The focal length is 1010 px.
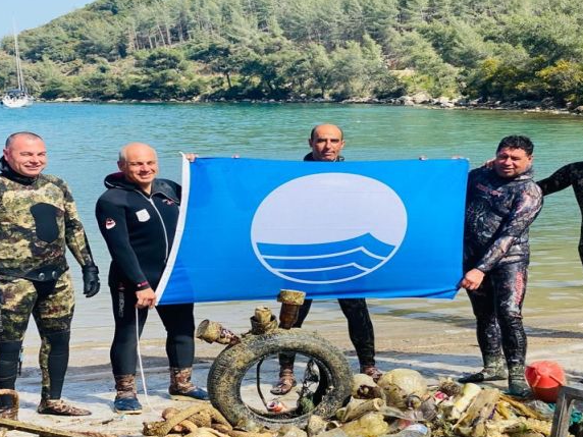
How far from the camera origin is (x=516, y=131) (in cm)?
6018

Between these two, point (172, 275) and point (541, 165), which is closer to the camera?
point (172, 275)

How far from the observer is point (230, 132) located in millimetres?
70856

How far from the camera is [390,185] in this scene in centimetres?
665

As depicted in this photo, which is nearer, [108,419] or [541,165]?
[108,419]

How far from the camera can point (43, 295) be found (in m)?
6.30

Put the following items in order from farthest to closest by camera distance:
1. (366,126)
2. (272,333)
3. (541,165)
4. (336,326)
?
(366,126)
(541,165)
(336,326)
(272,333)

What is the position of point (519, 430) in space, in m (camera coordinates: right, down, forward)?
(1.20, 1.11, 5.29)

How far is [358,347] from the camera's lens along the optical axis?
7155 mm

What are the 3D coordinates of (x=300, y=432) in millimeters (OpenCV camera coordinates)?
(46, 1141, 5396)

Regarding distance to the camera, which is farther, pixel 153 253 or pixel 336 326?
pixel 336 326

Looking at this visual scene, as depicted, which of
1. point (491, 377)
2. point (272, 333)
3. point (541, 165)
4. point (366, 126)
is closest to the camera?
point (272, 333)

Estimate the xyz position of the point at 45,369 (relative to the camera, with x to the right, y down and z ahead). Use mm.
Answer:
(-1581, 969, 6522)

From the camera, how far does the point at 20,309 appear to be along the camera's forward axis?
20.2ft

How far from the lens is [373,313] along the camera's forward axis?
12.3 metres

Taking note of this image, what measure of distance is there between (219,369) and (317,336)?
606 mm

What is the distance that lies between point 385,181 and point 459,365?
213 centimetres

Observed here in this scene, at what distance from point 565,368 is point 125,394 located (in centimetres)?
336

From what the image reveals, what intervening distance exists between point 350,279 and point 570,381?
1.92m

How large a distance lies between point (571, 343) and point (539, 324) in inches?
68.4

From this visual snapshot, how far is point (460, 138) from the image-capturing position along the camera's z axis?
57.0m

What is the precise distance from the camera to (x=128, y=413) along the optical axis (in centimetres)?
654

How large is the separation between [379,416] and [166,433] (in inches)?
44.8
